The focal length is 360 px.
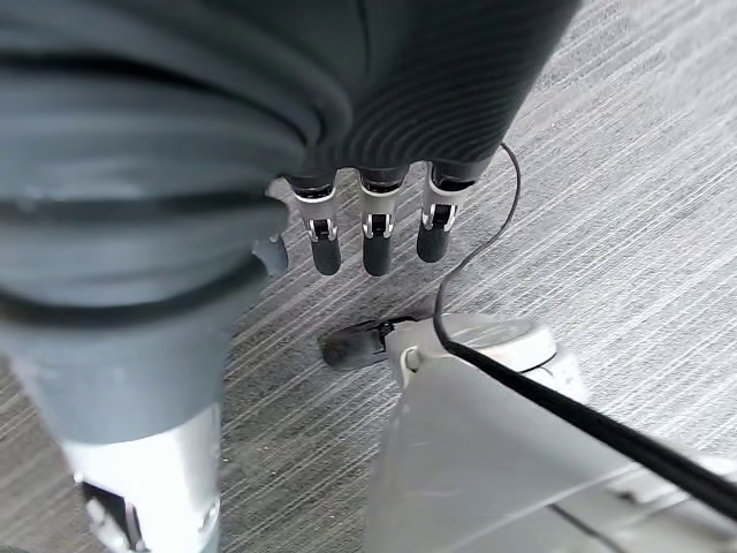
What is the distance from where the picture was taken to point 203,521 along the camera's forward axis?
73 mm

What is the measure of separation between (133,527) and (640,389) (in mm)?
704

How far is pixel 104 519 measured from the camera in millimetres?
62

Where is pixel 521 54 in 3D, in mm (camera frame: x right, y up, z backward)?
(31, 43, -65)

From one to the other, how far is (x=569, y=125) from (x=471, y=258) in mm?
255

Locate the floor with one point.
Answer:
(645, 174)

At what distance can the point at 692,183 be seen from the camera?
55.2 centimetres

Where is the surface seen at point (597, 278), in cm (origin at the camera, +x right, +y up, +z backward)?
(38.1, 2.8, -56.5)

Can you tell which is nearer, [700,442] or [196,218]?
[196,218]

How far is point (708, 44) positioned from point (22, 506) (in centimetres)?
135.7

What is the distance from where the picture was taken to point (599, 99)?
0.563 metres

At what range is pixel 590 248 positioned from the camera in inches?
22.25

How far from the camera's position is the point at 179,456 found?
2.32 inches

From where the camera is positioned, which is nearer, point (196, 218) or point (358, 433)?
point (196, 218)

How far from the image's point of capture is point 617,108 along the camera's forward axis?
561 millimetres

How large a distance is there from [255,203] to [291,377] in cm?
56.1

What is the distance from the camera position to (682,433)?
0.556m
